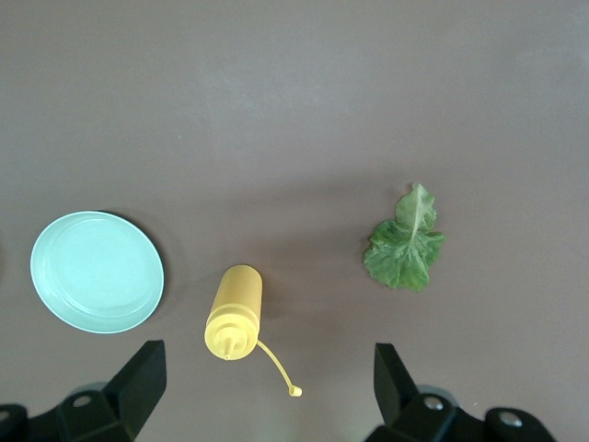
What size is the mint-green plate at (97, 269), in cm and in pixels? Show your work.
Actual size ≈ 19.9 cm
Edges: (36, 241), (158, 302)
Size in pixels = √((158 − 36)² + (302 − 241)²) = 136 px
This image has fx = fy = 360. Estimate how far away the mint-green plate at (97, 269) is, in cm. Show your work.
Distance from the camera = focal length × actual size ÷ size in pixels = 360 × 19.9 ÷ 136 = 52.7 cm
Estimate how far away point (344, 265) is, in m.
0.57
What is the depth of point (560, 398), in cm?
64.3
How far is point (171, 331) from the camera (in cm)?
59.2
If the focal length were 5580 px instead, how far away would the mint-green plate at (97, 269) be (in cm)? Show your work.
Distance from the camera = focal length × actual size ÷ size in pixels = 5580 × 19.9 ÷ 136 = 816.5 cm
